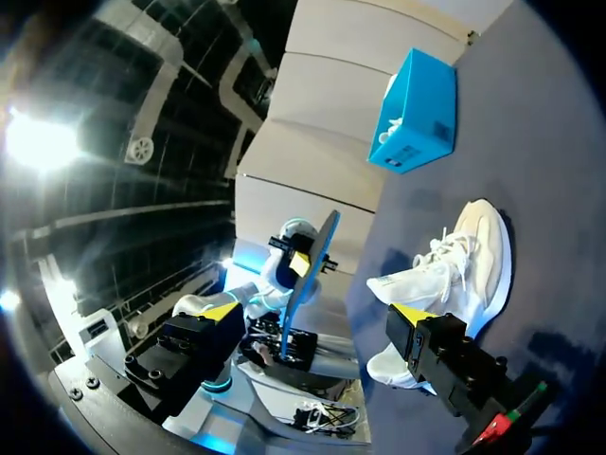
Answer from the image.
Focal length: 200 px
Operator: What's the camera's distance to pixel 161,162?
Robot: Looks like 328.4 cm.
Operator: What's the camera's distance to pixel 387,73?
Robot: Looks like 138.8 cm.
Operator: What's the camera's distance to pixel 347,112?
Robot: Looks like 169.0 cm.
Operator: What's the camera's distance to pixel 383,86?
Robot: Looks like 148.3 cm.
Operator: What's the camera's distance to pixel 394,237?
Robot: Looks like 62.1 cm.
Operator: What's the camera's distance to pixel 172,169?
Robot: Looks like 367.5 cm.
